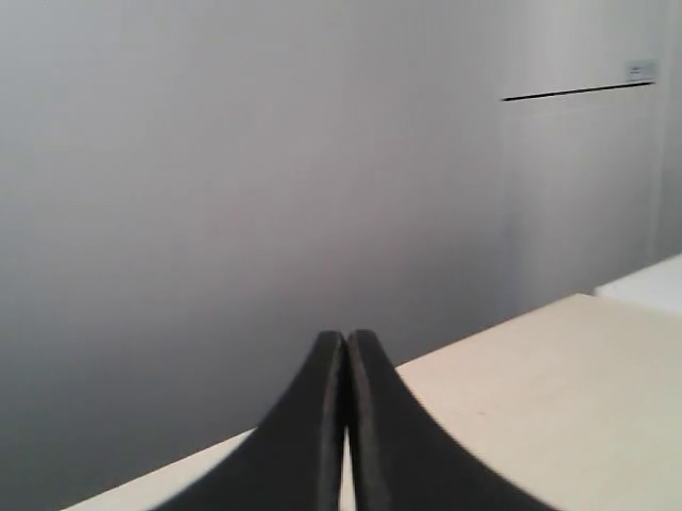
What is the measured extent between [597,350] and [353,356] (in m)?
0.799

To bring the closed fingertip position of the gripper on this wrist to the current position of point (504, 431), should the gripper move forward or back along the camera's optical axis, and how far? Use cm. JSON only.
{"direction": "forward", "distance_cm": 51.1}

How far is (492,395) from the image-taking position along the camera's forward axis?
70.7cm

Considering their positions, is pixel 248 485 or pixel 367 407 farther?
pixel 367 407

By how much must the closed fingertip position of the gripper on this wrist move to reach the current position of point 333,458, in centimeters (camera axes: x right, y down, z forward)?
(-0.3, 0.1, -4.2)

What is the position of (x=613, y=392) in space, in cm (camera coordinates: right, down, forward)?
(35.3, 20.7, 68.2)

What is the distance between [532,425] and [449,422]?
9.8cm

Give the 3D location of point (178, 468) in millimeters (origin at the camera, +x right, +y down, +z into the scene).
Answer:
(-194, 287, 639)

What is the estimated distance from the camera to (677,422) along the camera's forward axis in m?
0.607

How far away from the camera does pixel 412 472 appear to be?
0.066 meters

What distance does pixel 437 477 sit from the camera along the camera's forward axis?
0.065 m

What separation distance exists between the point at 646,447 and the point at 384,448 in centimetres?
63.3

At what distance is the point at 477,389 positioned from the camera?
725 mm

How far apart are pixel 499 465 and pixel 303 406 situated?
0.569 metres

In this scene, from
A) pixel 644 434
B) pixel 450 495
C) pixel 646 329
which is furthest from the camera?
pixel 646 329

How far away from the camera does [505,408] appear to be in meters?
0.676

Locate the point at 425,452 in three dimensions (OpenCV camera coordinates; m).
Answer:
(0.012, 0.030, 0.071)

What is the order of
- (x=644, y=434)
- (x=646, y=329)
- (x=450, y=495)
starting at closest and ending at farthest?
(x=450, y=495) < (x=644, y=434) < (x=646, y=329)

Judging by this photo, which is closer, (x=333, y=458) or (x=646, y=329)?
(x=333, y=458)

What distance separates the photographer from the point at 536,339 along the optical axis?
0.848m

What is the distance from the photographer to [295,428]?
0.078 metres

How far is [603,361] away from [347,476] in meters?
0.767

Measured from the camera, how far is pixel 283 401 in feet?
0.284

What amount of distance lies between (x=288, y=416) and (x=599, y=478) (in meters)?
0.578

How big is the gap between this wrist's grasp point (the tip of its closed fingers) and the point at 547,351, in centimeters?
77.0
